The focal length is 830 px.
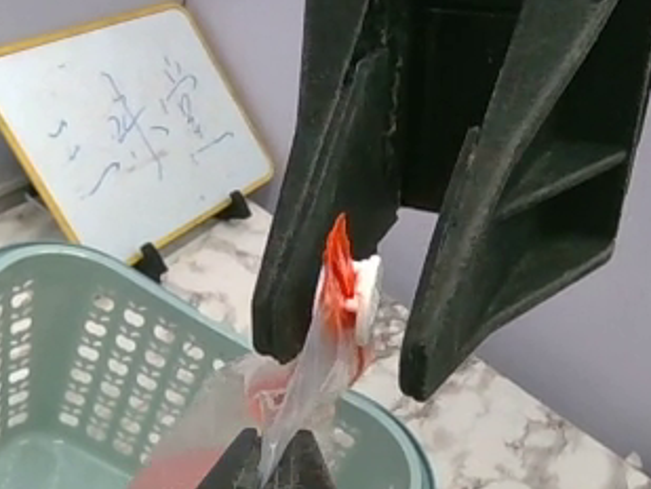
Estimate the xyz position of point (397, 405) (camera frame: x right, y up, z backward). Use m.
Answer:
(0.067, -0.152, -0.769)

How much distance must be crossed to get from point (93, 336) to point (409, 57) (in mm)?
406

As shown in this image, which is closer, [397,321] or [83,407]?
[83,407]

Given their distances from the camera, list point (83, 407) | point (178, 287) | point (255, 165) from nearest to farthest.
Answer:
1. point (83, 407)
2. point (178, 287)
3. point (255, 165)

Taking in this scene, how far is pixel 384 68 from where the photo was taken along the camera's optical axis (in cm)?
17.5

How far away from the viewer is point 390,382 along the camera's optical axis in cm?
78.9

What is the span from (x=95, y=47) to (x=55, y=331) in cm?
36.0

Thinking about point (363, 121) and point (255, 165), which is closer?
point (363, 121)

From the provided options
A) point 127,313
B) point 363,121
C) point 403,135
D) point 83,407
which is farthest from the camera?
point 83,407

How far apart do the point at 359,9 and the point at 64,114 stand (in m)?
0.632

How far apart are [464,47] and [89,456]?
49.3 centimetres

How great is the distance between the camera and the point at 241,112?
936 millimetres

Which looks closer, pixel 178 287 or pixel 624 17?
pixel 624 17

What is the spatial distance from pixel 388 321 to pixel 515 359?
0.148 m

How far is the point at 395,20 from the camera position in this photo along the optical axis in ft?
0.590

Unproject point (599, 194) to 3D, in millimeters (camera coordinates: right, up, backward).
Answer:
(61, 11, -188)

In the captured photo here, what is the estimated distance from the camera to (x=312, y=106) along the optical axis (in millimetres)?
162

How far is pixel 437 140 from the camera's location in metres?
0.208

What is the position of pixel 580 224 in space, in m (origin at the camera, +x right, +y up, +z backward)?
(0.058, 0.004, -0.190)

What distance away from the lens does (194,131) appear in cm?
86.9

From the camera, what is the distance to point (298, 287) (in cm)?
15.3

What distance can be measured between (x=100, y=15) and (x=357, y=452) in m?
0.517

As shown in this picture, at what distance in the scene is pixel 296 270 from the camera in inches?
5.97
